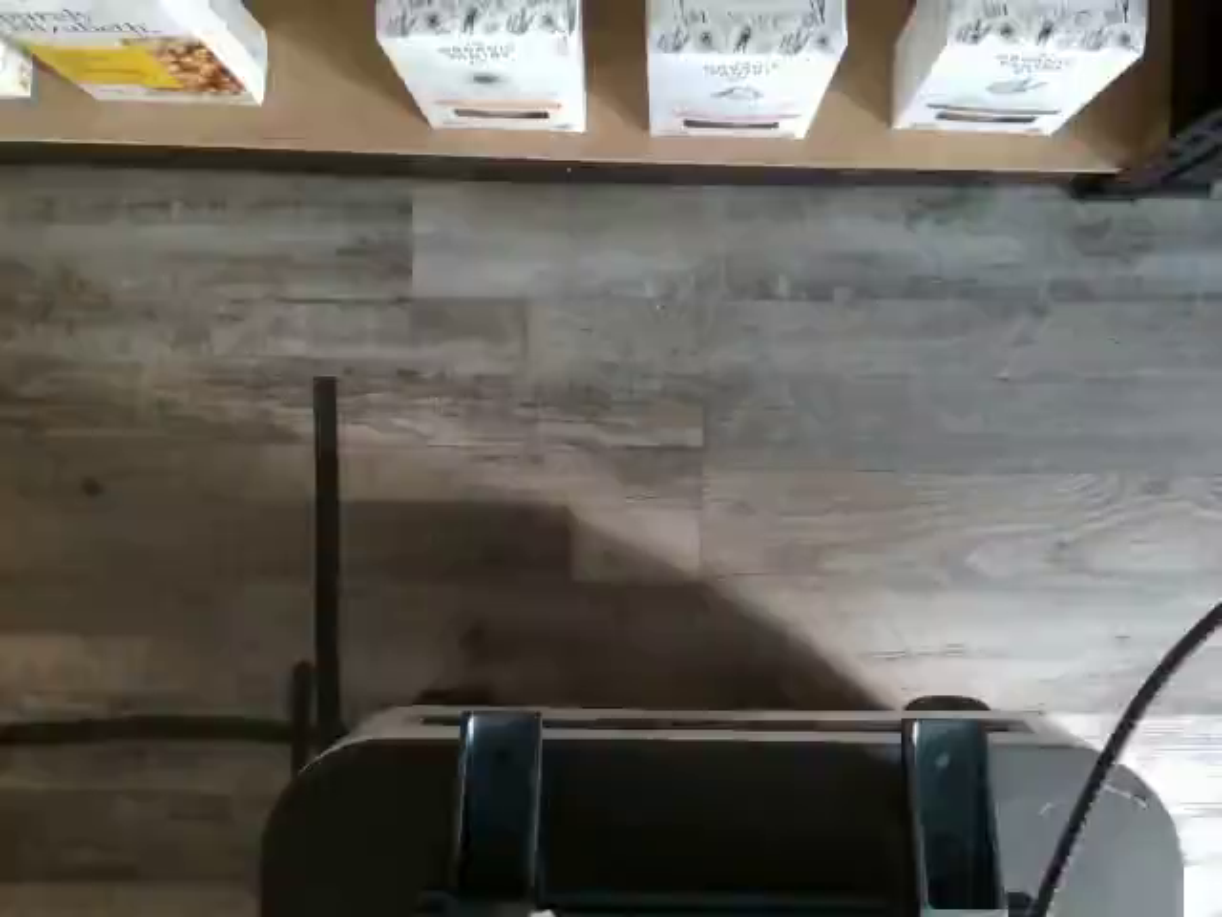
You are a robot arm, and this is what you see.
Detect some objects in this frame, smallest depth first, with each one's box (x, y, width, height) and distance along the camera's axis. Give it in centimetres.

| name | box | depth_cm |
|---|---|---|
| white cardboard box | [647, 0, 201, 138] | 72.9 |
| white cardboard box | [894, 0, 254, 136] | 73.9 |
| white cardboard box | [376, 0, 210, 132] | 75.7 |
| white cardboard box | [0, 0, 267, 103] | 80.2 |

